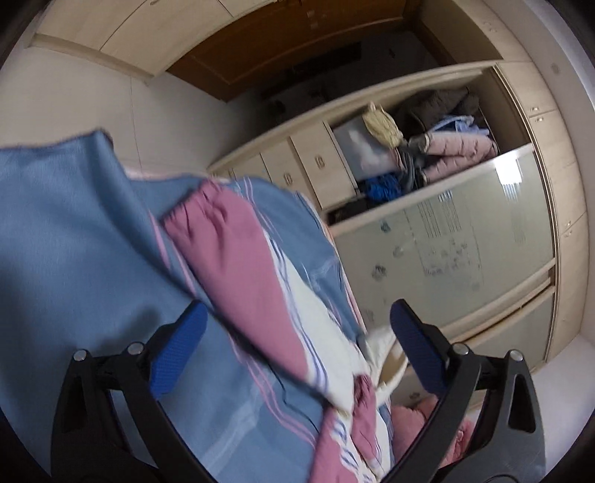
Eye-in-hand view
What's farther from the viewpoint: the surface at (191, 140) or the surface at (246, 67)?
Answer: The surface at (246, 67).
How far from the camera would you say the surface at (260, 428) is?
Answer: 6.4 inches.
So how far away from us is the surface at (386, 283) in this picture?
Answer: 43.4 inches.
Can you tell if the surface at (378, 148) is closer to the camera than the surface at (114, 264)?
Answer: No.
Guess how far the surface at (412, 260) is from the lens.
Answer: 41.5 inches.
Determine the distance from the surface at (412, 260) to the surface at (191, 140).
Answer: 55.1 inches.
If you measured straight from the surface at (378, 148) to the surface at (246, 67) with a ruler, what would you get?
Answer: 48.9 inches.
